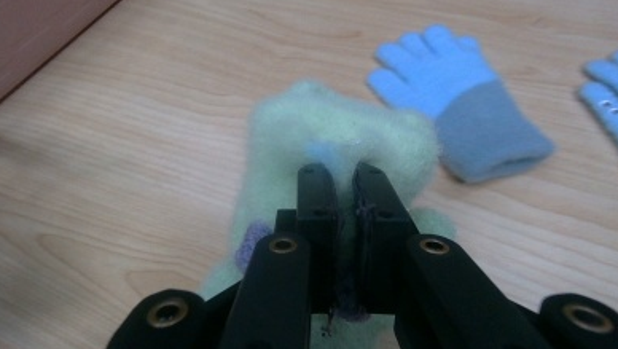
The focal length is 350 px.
* **spatial distance the spot at 457,153 to the spot at 132,128 (inches):** 7.9
* **camera proximity the spot at 263,8 vs the spot at 132,128:** spot at 132,128
* **the spot at 464,99 depth estimate (inches):** 8.4
* **camera range to the spot at 115,113 (inches):** 9.1
* **farther one between the spot at 457,153 and the spot at 21,43:** spot at 21,43
* **viewer distance to the spot at 445,125 (inches):** 8.1
